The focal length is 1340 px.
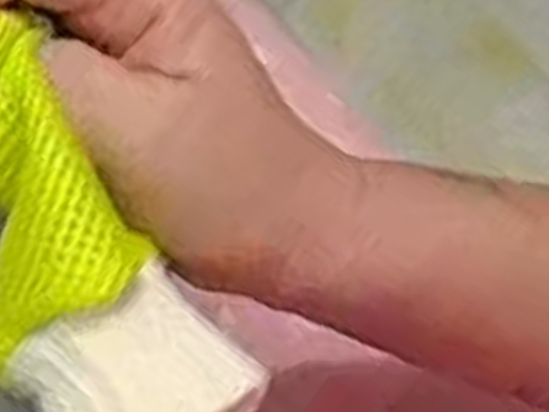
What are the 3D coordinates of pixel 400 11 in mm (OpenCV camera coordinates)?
(101, -157, 1091)

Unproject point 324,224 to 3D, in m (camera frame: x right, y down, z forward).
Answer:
(0.012, 0.005, 0.335)

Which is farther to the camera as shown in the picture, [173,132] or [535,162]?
[535,162]

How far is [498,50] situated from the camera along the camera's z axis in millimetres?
1107

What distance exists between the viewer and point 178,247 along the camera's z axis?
12.42 inches

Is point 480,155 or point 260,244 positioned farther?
point 480,155

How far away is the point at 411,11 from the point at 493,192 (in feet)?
2.470

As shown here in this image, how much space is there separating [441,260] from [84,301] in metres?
0.105

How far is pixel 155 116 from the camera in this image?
1.010 feet

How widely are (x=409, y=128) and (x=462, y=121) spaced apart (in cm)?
4.4

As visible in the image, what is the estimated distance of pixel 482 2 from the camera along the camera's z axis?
3.602 ft

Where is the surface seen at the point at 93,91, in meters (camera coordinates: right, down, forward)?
(-0.041, -0.026, 0.304)

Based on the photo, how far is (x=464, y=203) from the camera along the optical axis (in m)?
0.355

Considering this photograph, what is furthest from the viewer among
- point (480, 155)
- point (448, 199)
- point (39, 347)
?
point (480, 155)

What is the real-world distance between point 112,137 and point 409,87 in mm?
817

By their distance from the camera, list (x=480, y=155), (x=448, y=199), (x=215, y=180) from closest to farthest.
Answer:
1. (x=215, y=180)
2. (x=448, y=199)
3. (x=480, y=155)

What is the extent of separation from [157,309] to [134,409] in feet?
0.077

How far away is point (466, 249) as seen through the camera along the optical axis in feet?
1.155

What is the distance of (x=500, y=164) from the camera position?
112.5 centimetres

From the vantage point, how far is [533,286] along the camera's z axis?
1.169 feet

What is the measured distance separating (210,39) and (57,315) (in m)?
0.077

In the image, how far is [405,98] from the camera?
1105 millimetres

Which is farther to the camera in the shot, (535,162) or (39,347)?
(535,162)
